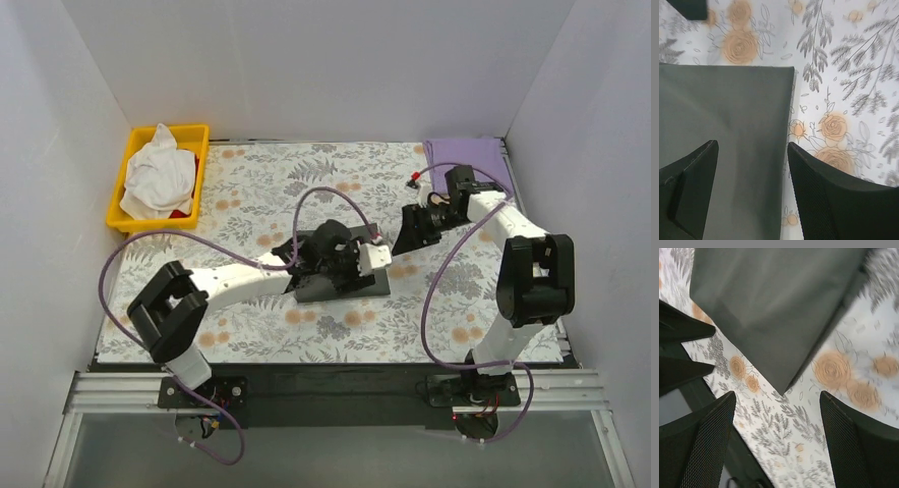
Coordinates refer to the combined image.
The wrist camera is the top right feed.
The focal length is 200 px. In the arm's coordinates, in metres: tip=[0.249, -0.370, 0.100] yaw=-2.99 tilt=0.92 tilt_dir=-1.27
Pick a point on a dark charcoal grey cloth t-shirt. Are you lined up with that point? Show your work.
Dark charcoal grey cloth t-shirt: at (707, 110)
Where the gripper would land, going straight down: (765, 139)
Offset right in the image ≈ -0.070 m
Offset up in the image ≈ 0.034 m
Image right, in the arm's axes = (cos(yaw), sin(yaw)) = (cos(-2.99), sin(-2.99)) = (-0.989, -0.151)
Image up, in the arm's axes = (-sin(yaw), cos(yaw)) = (0.151, -0.989)
Move = offset right × image right + offset up × image up = -0.070 × (-0.989, -0.151) + 0.034 × (0.151, -0.989) = (0.074, -0.023) m
Goal = tip + move = (0.249, -0.370) + (0.074, -0.023) = (0.323, -0.393) m
Length of the move = √(0.074² + (-0.023)²) = 0.077 m
Lined up (within 0.02 m)? 0.077 ≥ 0.02, so no
